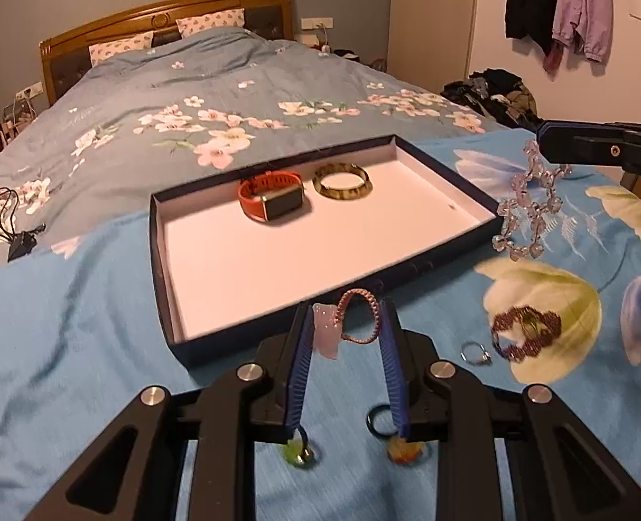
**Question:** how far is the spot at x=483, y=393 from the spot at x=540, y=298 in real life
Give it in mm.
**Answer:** 215 millimetres.

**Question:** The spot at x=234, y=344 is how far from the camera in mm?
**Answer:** 200 millimetres.

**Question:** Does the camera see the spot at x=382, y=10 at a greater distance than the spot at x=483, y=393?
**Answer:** Yes.

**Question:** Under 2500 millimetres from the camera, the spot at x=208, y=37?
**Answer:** Yes.

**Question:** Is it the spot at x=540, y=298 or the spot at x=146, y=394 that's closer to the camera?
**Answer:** The spot at x=146, y=394.

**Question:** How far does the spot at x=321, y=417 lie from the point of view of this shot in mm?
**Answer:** 176 millimetres.

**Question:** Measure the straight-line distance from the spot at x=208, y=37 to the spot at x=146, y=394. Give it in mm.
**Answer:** 1998 millimetres.

